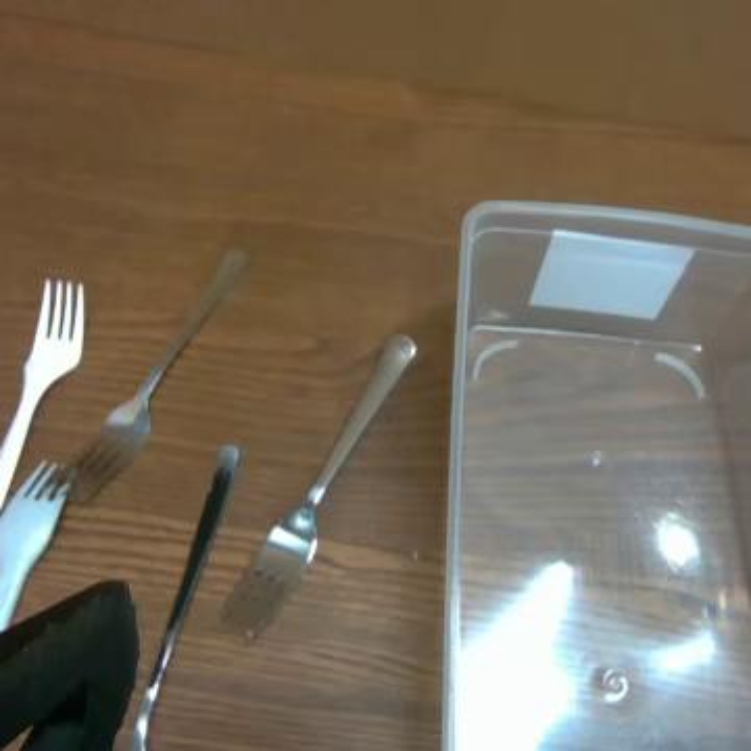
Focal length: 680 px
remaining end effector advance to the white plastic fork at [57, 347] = 28.2 cm.
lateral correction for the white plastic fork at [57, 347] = Left.
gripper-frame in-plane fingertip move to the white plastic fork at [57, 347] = Left by 23.6 cm / down by 8.2 cm.
